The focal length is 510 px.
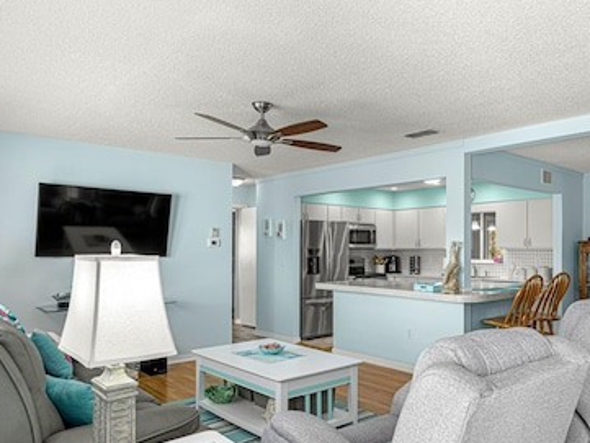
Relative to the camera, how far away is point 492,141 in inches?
185

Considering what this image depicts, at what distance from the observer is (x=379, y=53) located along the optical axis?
2.89m

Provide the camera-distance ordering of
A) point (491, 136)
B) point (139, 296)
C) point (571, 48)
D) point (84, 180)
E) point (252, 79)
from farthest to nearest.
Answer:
point (84, 180)
point (491, 136)
point (252, 79)
point (571, 48)
point (139, 296)

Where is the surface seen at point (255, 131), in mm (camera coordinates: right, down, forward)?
(-259, -636, 3732)

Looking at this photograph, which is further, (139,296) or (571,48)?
(571,48)

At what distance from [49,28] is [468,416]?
8.98ft

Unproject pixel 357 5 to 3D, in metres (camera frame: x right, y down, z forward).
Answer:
(0.30, -0.99, 2.35)

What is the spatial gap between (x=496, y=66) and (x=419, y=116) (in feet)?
3.94

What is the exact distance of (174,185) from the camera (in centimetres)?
623

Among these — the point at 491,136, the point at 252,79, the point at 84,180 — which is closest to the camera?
the point at 252,79

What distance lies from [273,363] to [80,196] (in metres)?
3.03

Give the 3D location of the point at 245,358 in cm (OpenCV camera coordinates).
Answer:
(-35, 103, 383)

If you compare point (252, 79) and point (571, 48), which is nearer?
point (571, 48)

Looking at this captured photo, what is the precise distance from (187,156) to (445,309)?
3.47 m

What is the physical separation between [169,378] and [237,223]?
3.78 m

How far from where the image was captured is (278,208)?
7586 millimetres

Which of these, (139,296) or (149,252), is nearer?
(139,296)

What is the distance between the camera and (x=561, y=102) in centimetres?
363

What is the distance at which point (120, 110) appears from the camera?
4.34 metres

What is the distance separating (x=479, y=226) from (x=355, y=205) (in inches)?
80.3

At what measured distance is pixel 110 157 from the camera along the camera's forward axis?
19.1 feet

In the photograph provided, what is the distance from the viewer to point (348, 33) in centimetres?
265

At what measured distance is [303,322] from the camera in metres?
7.21
